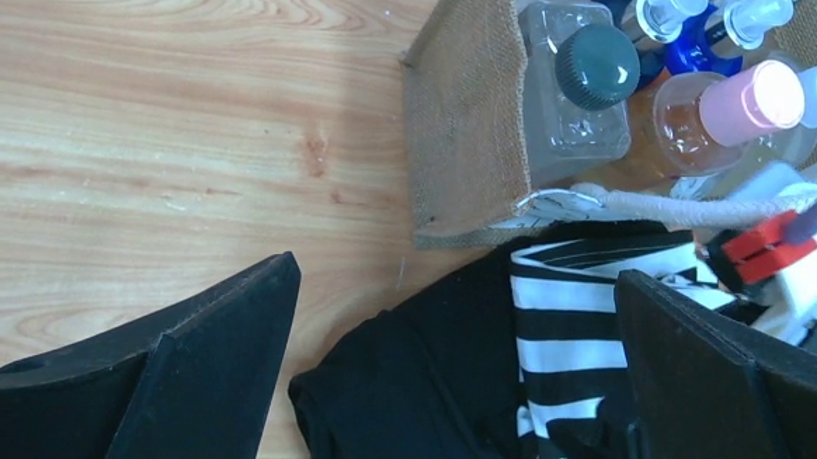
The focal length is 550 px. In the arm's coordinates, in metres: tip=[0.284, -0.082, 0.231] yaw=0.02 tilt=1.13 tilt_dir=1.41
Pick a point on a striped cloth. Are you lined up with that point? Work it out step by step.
Striped cloth: pixel (572, 361)
Going straight down, the gripper lands at: (337, 305)
Offset right in the picture ≈ 0.140 m
Offset up in the picture ≈ -0.031 m
Picture right, in the arm's axes = (cos(yaw), sin(yaw)) = (cos(0.02), sin(0.02)) = (1.000, 0.020)
Picture up, in the arm's axes = (-sin(yaw), cos(yaw)) = (-0.020, 1.000)
Move = offset right × picture right + offset up × picture up = 0.140 × (1.000, 0.020) + (-0.031) × (-0.020, 1.000) = (0.141, -0.028) m
Goal = tip + move = (0.284, -0.082) + (0.141, -0.028) = (0.425, -0.110) m
Length of the move = √(0.141² + (-0.028)²) = 0.144 m
Lined up (within 0.02 m)? 0.144 ≥ 0.02, so no
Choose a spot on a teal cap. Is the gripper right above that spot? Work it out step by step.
Teal cap: pixel (597, 62)
Going straight down, the gripper lands at: (337, 305)
Offset right in the picture ≈ 0.074 m
Offset up in the picture ≈ 0.096 m
Picture right, in the arm's axes = (cos(yaw), sin(yaw)) = (cos(0.02), sin(0.02)) = (1.000, 0.020)
Picture up, in the arm's axes = (-sin(yaw), cos(yaw)) = (-0.020, 1.000)
Move = offset right × picture right + offset up × picture up = 0.074 × (1.000, 0.020) + 0.096 × (-0.020, 1.000) = (0.072, 0.097) m
Goal = tip + move = (0.284, -0.082) + (0.072, 0.097) = (0.356, 0.015) m
Length of the move = √(0.072² + 0.097²) = 0.121 m
Lined up (within 0.02 m)? 0.121 ≥ 0.02, so no
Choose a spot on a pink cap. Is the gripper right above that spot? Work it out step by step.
Pink cap: pixel (760, 101)
Going straight down, the gripper lands at: (337, 305)
Offset right in the picture ≈ 0.139 m
Offset up in the picture ≈ 0.081 m
Picture right, in the arm's axes = (cos(yaw), sin(yaw)) = (cos(0.02), sin(0.02)) = (1.000, 0.020)
Picture up, in the arm's axes = (-sin(yaw), cos(yaw)) = (-0.020, 1.000)
Move = offset right × picture right + offset up × picture up = 0.139 × (1.000, 0.020) + 0.081 × (-0.020, 1.000) = (0.137, 0.084) m
Goal = tip + move = (0.284, -0.082) + (0.137, 0.084) = (0.421, 0.002) m
Length of the move = √(0.137² + 0.084²) = 0.161 m
Lined up (within 0.02 m)? 0.161 ≥ 0.02, so no
